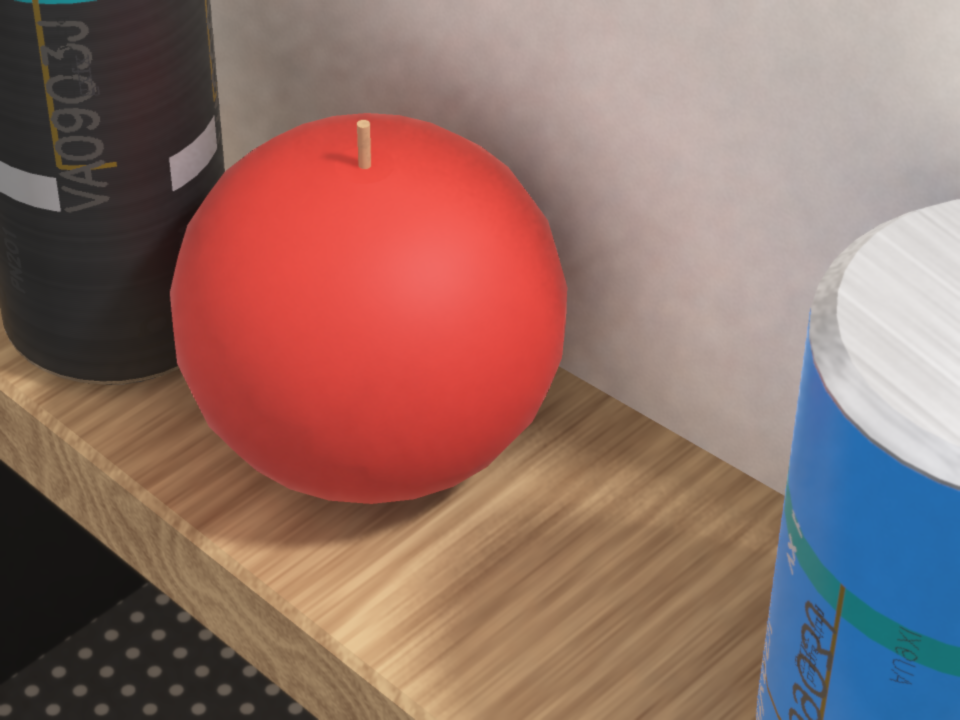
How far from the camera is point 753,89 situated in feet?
1.47

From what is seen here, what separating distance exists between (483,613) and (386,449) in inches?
1.69

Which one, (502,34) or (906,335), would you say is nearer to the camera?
(906,335)

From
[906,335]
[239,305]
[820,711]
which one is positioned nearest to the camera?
[906,335]

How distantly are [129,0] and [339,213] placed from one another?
0.191 feet

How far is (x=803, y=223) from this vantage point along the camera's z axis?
0.46 m

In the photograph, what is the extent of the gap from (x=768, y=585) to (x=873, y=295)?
0.378 feet

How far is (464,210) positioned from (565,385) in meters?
0.08

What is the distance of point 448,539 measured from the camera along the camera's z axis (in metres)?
0.50

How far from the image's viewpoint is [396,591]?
48.6cm

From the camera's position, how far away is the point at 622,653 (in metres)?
0.47

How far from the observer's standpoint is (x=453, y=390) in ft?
1.51

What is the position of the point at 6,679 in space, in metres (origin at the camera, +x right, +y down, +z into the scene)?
(-0.248, 0.167, 1.244)

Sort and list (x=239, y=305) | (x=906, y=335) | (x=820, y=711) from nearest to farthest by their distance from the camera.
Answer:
(x=906, y=335), (x=820, y=711), (x=239, y=305)

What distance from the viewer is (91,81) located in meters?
0.47

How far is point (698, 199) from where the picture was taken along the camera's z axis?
1.559 feet

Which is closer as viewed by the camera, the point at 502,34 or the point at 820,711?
the point at 820,711

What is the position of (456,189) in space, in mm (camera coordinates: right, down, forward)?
(-5, -34, 467)

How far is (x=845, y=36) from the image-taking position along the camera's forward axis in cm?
42.6

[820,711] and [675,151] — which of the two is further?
[675,151]

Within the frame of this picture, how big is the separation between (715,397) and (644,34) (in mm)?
86

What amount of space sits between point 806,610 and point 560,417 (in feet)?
0.41

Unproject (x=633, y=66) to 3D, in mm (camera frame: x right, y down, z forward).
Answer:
(30, -58, 467)
